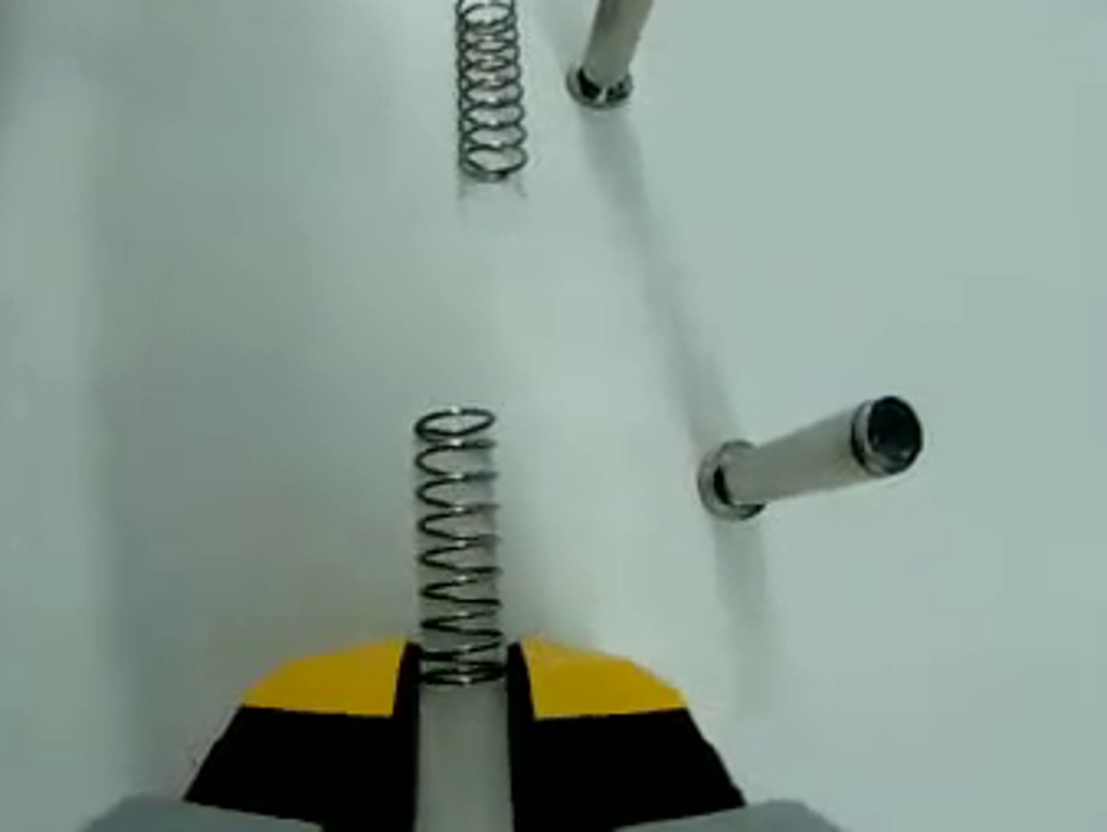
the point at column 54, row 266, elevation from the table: 0.0 centimeters
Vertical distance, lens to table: 13.6 centimeters
